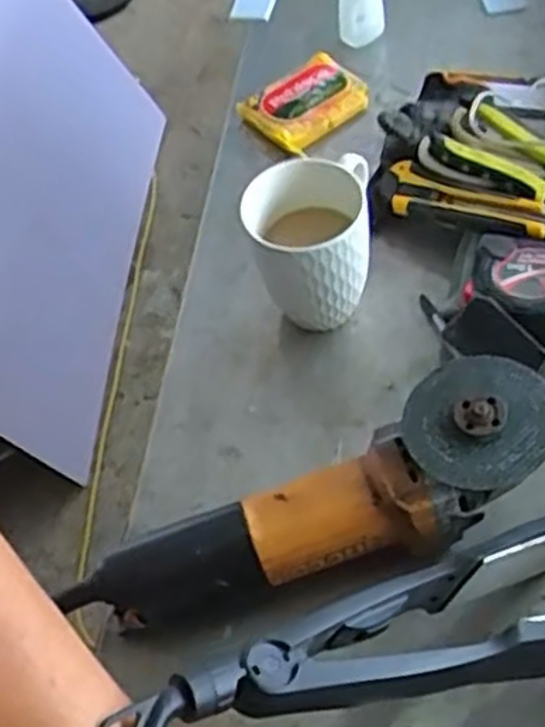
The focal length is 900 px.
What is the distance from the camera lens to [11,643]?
33.3cm

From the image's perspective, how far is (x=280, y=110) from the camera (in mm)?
803

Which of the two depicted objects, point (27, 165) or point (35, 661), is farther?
point (27, 165)

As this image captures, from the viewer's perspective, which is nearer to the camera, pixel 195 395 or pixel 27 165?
pixel 195 395

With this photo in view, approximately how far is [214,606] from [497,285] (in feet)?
0.976

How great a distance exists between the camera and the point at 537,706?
49.6 centimetres

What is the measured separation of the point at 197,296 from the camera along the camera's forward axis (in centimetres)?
72.1

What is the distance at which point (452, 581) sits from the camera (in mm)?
456

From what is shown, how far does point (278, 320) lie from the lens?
27.07 inches

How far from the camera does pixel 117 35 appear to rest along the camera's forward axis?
2155mm

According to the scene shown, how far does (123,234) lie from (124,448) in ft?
1.587

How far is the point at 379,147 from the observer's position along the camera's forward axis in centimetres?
76.0

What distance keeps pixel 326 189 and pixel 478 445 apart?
226 millimetres

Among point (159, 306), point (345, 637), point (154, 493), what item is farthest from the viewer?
point (159, 306)

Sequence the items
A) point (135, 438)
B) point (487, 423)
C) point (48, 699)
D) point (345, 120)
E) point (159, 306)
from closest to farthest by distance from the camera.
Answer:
point (48, 699)
point (487, 423)
point (345, 120)
point (135, 438)
point (159, 306)

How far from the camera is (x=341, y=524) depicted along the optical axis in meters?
0.518

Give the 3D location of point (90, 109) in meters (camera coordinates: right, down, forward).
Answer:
(-0.348, -0.489, 1.817)

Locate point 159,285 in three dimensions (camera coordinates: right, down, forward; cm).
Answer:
(-21.2, -14.6, 174.8)

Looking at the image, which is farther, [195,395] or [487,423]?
[195,395]

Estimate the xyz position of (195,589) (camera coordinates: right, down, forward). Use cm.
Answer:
(-4.5, 13.1, 51.8)

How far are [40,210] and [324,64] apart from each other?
1141 millimetres

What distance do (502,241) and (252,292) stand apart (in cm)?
19.4

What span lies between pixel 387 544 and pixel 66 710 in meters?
0.242
